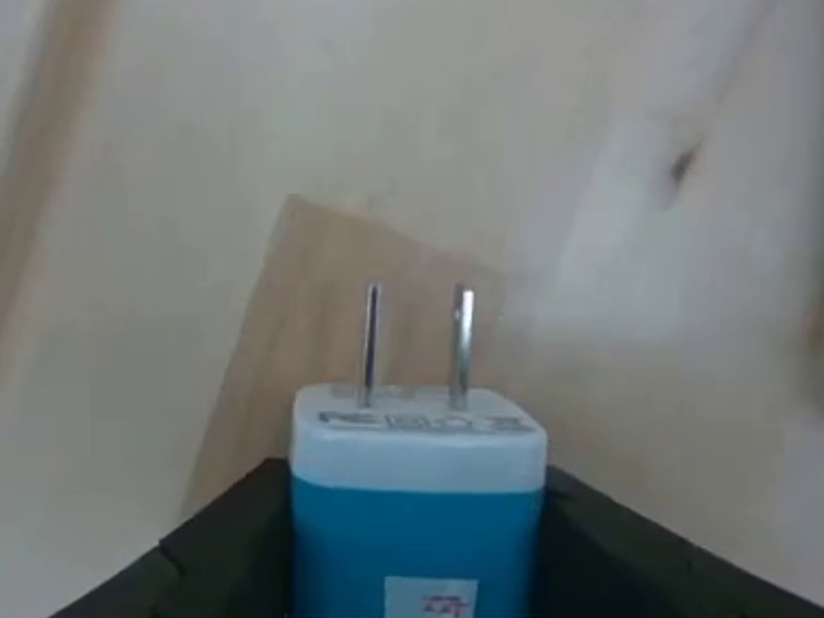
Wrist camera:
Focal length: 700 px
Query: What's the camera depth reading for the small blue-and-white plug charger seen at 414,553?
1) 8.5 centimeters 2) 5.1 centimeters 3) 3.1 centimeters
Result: 1
